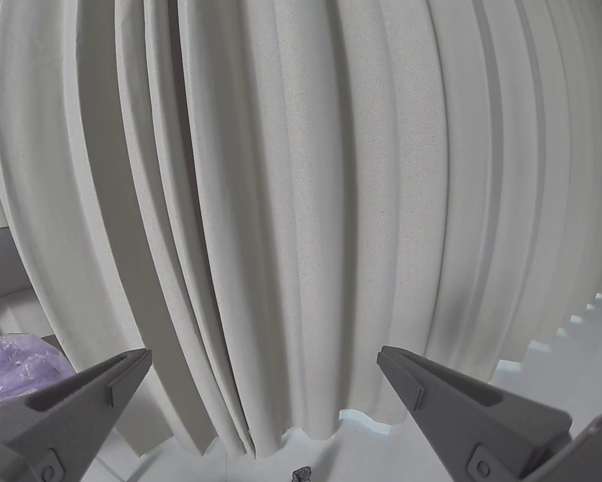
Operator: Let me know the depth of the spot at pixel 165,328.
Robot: 48.3 centimeters
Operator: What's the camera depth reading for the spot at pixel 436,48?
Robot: 34.9 centimeters
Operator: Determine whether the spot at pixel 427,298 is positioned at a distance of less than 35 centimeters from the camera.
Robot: No
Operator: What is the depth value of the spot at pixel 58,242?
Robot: 36.3 centimeters
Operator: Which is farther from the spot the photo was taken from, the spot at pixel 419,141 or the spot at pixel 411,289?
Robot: The spot at pixel 411,289
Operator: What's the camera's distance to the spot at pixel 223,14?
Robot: 31.7 centimeters
